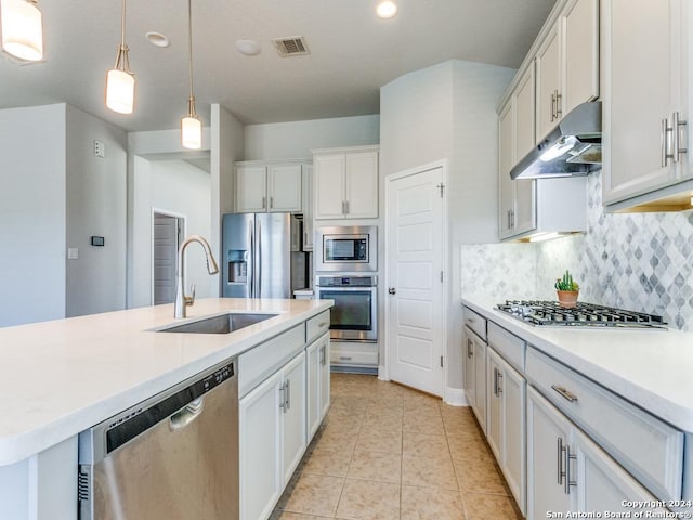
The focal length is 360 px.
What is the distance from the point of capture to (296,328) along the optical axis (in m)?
1.88

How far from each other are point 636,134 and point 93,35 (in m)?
3.67

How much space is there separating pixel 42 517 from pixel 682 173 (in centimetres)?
171

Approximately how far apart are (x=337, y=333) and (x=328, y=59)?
2.67 meters

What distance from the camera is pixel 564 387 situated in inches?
46.0

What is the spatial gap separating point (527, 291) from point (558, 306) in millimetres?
930

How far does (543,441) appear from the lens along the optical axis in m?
1.34

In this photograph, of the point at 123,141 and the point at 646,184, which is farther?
the point at 123,141

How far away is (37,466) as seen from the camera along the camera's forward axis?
60 cm

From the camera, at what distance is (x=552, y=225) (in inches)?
85.1

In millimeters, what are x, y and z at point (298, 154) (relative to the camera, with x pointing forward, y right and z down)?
(4641, -624, -1367)

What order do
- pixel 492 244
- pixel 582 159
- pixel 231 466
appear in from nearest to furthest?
1. pixel 231 466
2. pixel 582 159
3. pixel 492 244

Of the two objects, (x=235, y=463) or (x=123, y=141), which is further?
(x=123, y=141)

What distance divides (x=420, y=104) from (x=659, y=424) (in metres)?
3.14

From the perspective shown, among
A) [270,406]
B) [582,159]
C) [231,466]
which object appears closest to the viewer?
[231,466]

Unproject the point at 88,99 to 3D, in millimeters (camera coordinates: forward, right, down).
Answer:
(3975, -2863, -1783)

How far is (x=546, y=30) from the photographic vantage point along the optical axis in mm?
2045

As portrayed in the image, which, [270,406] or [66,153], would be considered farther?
[66,153]

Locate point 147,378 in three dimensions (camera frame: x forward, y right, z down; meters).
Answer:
(0.82, -0.45, 0.27)

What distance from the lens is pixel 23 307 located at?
4121 millimetres

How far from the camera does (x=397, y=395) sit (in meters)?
3.23

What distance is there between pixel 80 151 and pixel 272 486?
4.53 meters

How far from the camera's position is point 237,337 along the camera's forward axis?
1.27m
